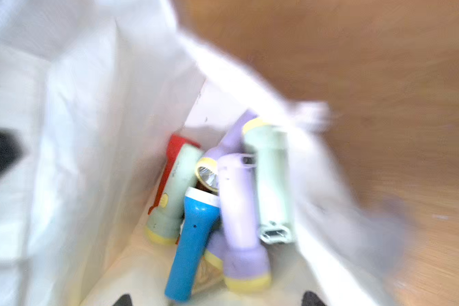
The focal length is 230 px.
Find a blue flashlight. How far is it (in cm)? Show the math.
Pixel: (192, 242)
Edge pixels: (182, 302), (205, 191)
Size in pixels = sqrt((205 - 182)^2 + (302 - 191)^2) = 113 px
True size ≈ 11.6 cm
Depth = focal length * true size / size in pixels = 230 * 11.6 / 113 = 23.6 cm
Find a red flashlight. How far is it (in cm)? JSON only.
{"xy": [176, 150], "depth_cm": 31.3}
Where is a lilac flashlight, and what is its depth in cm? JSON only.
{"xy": [238, 213], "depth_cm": 21.8}
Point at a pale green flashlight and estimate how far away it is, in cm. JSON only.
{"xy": [270, 178], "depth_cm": 22.3}
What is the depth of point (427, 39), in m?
0.267
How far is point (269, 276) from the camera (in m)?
0.223
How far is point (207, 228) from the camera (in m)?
0.253
